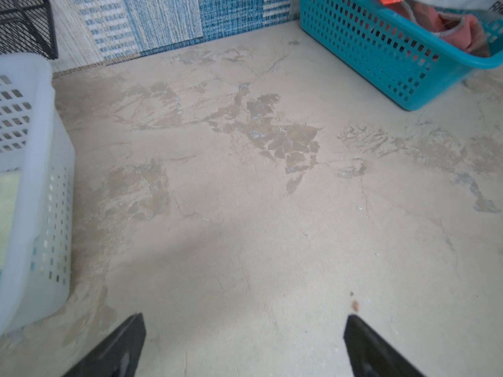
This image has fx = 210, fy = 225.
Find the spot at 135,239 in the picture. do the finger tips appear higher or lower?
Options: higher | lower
lower
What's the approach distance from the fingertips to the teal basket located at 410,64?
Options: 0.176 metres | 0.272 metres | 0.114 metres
0.272 metres
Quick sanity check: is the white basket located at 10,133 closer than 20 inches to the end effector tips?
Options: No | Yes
Yes
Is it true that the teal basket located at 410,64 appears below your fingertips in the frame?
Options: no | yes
no
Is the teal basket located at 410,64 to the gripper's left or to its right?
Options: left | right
right
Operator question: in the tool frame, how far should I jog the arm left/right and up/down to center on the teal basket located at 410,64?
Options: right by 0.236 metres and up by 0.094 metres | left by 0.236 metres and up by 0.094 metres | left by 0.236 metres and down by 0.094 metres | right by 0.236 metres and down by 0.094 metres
right by 0.236 metres and up by 0.094 metres
